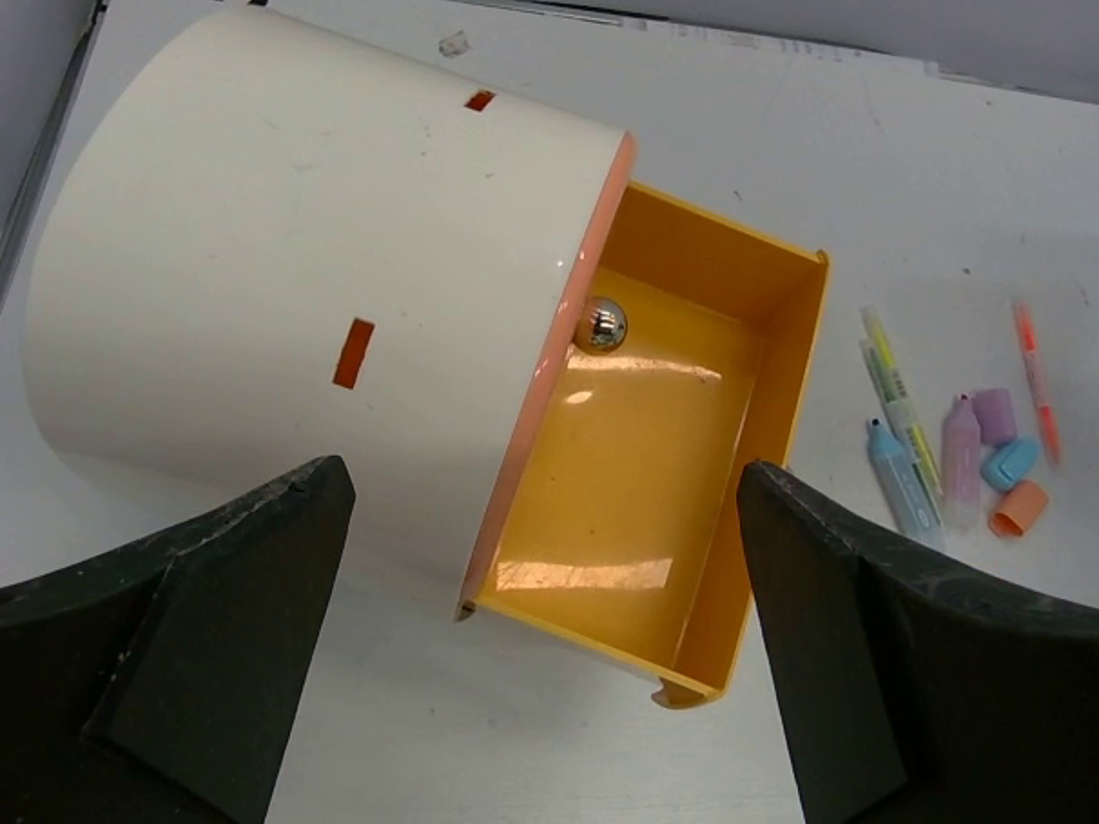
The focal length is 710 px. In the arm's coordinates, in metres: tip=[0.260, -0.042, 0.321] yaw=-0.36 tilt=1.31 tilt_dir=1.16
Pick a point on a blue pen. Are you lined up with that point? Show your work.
Blue pen: at (893, 465)
Spot straight below the gripper: (489, 575)
Gap right in the picture ~ 0.298 m
Gap up in the picture ~ 0.117 m
Picture right, in the arm's axes = (cos(yaw), sin(yaw)) = (cos(-0.36), sin(-0.36)) = (0.936, -0.352)
Picture up, in the arm's axes = (-sin(yaw), cos(yaw)) = (0.352, 0.936)
Move = gap right * picture right + gap up * picture up = 0.298 * (0.936, -0.352) + 0.117 * (0.352, 0.936) = (0.320, 0.005) m
Target = tip + move = (0.260, -0.042) + (0.320, 0.005) = (0.580, -0.037) m
Length of the move = sqrt(0.320**2 + 0.005**2) = 0.320 m
Lined up (within 0.02 m)? 0.320 >= 0.02, so no
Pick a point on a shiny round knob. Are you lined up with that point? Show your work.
Shiny round knob: at (602, 325)
Spot straight below the gripper: (489, 575)
Gap right in the picture ~ 0.037 m
Gap up in the picture ~ 0.090 m
Picture right, in the arm's axes = (cos(yaw), sin(yaw)) = (cos(-0.36), sin(-0.36)) = (0.936, -0.352)
Picture up, in the arm's axes = (-sin(yaw), cos(yaw)) = (0.352, 0.936)
Move = gap right * picture right + gap up * picture up = 0.037 * (0.936, -0.352) + 0.090 * (0.352, 0.936) = (0.066, 0.071) m
Target = tip + move = (0.260, -0.042) + (0.066, 0.071) = (0.326, 0.029) m
Length of the move = sqrt(0.066**2 + 0.071**2) = 0.097 m
Lined up (within 0.02 m)? 0.097 >= 0.02, so no
